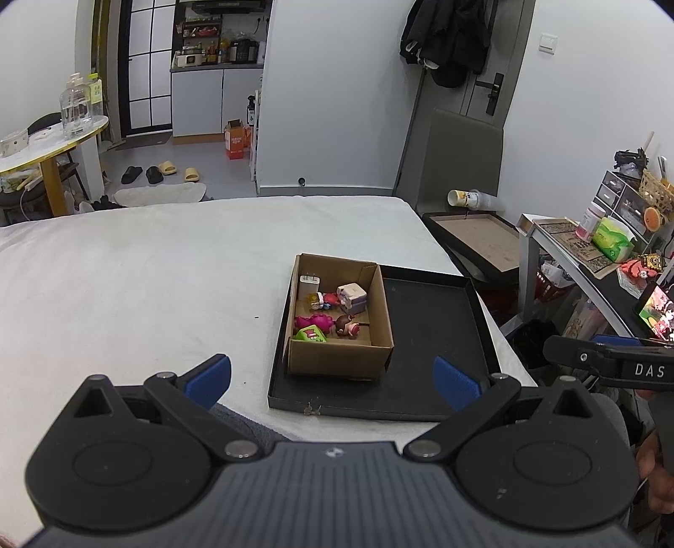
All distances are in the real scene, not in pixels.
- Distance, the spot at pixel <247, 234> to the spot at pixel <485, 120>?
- I'd say 1.18 meters.
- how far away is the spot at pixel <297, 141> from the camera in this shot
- The camera is 1.77 meters from the spot at pixel <297, 141>.
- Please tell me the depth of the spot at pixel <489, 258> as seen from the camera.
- Estimated at 0.89 meters.
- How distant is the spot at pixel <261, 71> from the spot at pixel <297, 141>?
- My estimate is 1.21 meters.
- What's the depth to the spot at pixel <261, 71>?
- Around 2.28 meters.
